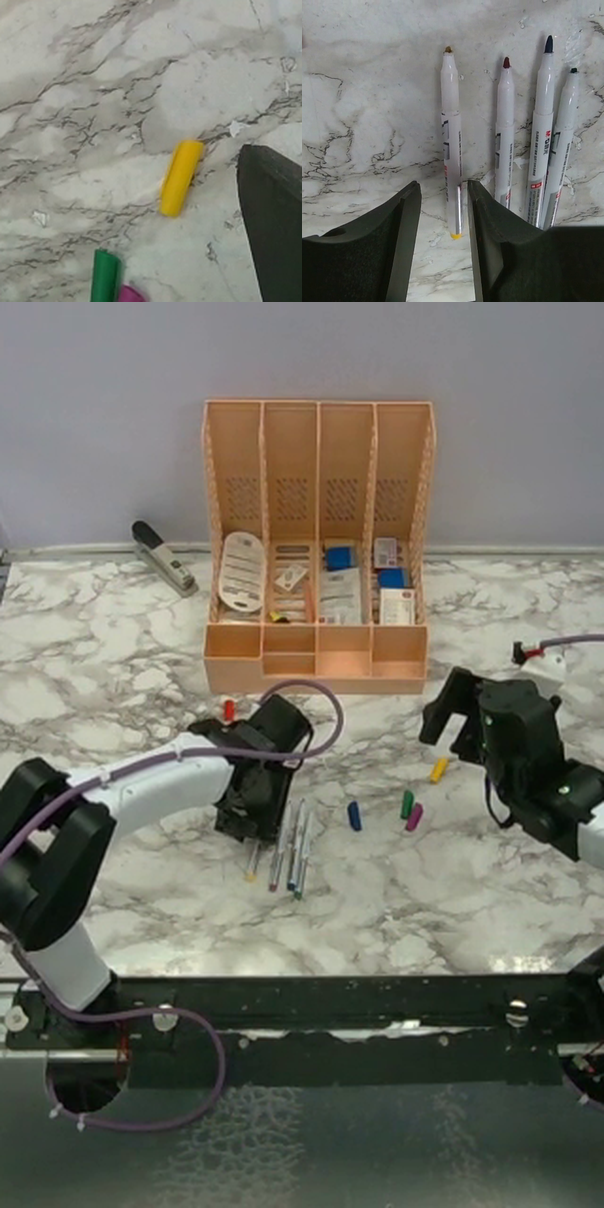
How far back from the lens is the yellow cap at (181,176) in centimeters? Round it. Return JSON. Answer: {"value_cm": 28}
How far back from the lens is the green cap at (105,290) in centimeters? Round it. Return JSON. Answer: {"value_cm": 29}
How far back from the lens is the spot at pixel (188,22) in centimeters? Round it. Return JSON. Answer: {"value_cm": 30}
